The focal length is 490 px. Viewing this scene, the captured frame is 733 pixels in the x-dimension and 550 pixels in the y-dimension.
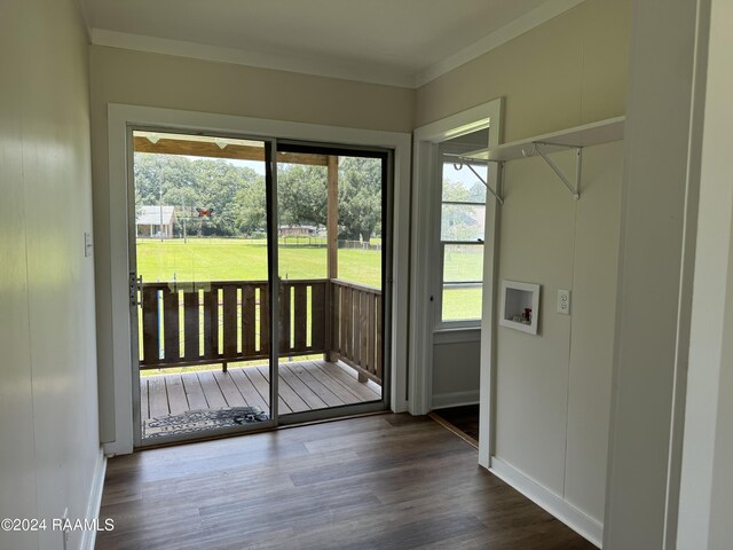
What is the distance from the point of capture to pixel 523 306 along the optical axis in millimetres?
2814

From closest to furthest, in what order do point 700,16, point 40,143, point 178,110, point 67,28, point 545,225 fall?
point 700,16, point 40,143, point 67,28, point 545,225, point 178,110

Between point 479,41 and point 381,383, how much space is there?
256 cm

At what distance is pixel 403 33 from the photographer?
2941 millimetres

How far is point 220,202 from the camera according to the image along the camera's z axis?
3.33 meters

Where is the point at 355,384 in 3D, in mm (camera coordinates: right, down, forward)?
(-87, 879, 3949)

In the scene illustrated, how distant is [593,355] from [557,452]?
0.59 m

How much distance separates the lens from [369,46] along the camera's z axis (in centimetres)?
315

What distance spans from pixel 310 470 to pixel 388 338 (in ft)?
4.24

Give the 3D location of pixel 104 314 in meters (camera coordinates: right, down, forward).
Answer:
(-1.63, 0.25, 3.05)

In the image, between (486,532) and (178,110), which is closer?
(486,532)

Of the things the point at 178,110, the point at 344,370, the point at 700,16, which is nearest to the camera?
the point at 700,16

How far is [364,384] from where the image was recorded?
398 cm

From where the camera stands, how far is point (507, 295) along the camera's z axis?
9.44 feet

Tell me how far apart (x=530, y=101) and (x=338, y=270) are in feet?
5.82

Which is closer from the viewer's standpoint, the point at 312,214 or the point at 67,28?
the point at 67,28

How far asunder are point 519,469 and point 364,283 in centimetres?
173

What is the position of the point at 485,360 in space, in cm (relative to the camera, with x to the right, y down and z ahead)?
(74, 53, 305)

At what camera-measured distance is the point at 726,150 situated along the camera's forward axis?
91 cm

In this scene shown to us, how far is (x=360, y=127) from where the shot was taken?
3.60 m

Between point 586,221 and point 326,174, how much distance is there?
6.33 ft

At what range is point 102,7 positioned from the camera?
263 cm

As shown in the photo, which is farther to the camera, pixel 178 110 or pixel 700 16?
pixel 178 110
